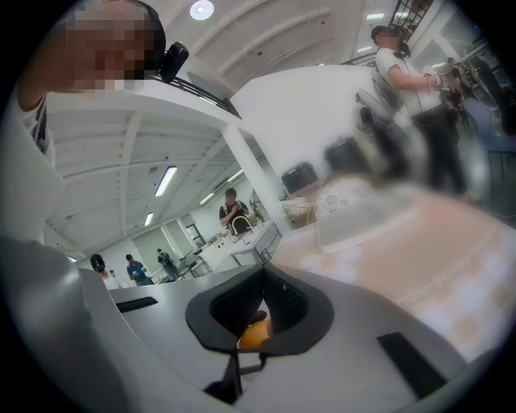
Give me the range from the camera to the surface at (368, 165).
Roughly 1.45 metres

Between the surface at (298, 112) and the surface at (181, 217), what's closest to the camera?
The surface at (298, 112)

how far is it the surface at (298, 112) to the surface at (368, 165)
Roughly 1.75 metres

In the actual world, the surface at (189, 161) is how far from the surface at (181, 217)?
Roughly 3.22 metres

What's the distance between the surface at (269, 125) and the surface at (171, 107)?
Roughly 2.03 metres

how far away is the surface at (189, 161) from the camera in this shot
Roughly 2.57 metres

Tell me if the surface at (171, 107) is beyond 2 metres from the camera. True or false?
False

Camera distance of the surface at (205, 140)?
Roughly 2.32 metres

